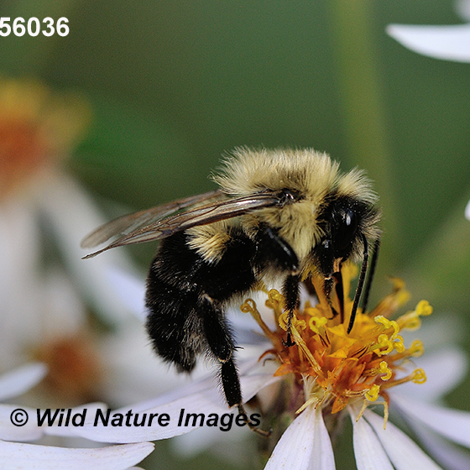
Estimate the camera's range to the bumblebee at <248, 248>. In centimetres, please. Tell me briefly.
The estimated depth of the bumblebee at <248, 248> from the camera is 6.5 centimetres.
